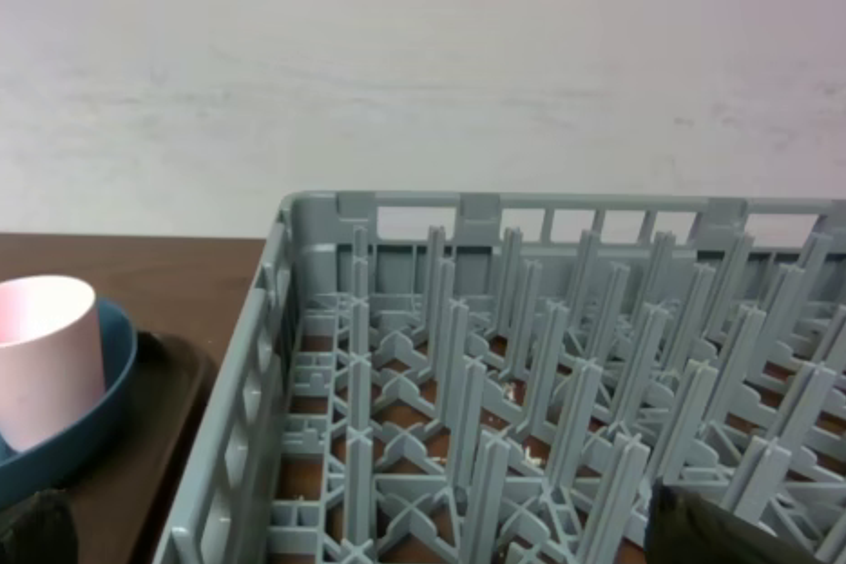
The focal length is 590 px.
Suppose the pink cup gets bumped rightward in the photo. Does that move it toward the centre?
Yes

Between saying the pink cup is on the photo's right and saying it is on the photo's left, which is accurate, the first or the second?
The second

If the camera rolled a full turn around its lens axis, which side of the image would the dark brown serving tray near (x=122, y=488) be on, left or right?
Left

